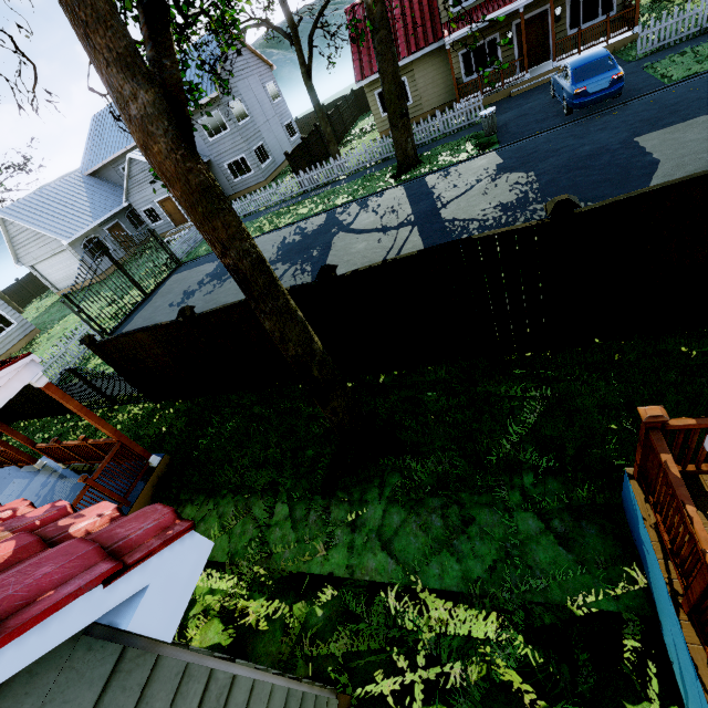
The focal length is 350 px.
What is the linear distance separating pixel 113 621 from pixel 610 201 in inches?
231

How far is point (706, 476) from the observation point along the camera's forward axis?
332cm

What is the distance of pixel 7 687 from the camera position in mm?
1510

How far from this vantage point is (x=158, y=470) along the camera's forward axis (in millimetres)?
7473

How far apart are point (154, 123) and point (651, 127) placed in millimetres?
13610

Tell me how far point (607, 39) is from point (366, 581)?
23.7m

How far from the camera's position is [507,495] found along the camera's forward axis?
15.2 ft

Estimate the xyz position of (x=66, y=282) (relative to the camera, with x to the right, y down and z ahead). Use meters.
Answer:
(-22.83, -5.68, 28.16)

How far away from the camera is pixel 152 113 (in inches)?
121

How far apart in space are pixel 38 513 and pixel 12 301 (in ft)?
138

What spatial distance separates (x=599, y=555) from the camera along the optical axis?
3.82m

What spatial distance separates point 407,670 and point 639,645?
7.50 ft

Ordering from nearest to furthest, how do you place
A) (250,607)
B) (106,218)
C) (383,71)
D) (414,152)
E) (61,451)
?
(250,607)
(61,451)
(383,71)
(414,152)
(106,218)

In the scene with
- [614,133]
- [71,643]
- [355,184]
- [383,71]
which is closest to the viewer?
[71,643]

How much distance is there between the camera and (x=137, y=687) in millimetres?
1936

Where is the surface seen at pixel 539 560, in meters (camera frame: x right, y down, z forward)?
(2.10, 2.33, 4.00)

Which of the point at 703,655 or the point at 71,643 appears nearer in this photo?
the point at 71,643

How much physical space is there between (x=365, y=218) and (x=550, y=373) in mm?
11042

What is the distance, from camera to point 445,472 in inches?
205

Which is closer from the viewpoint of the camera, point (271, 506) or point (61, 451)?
point (271, 506)

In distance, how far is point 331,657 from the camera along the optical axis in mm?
4227

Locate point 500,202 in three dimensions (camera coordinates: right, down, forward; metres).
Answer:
(4.50, -4.64, 10.87)

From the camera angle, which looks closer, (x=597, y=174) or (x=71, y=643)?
(x=71, y=643)
